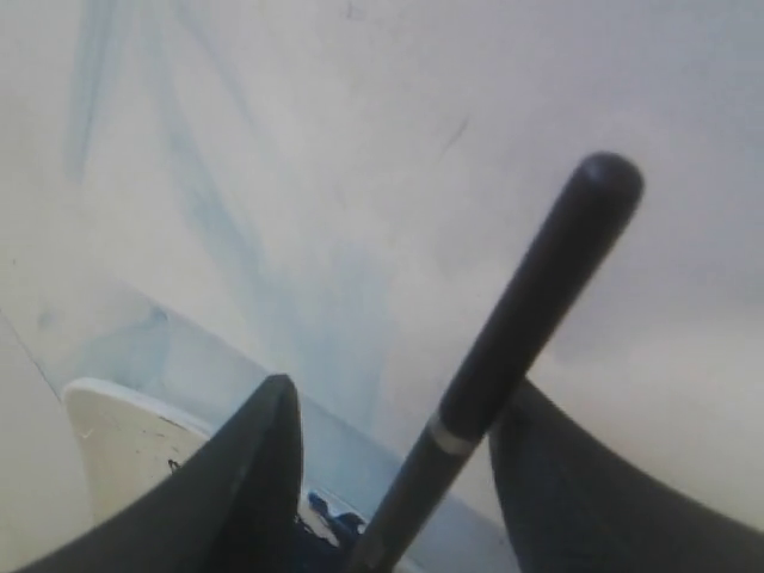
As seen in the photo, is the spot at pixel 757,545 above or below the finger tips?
Below.
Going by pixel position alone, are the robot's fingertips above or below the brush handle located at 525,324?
Below.
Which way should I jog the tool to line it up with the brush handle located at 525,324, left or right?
Right.
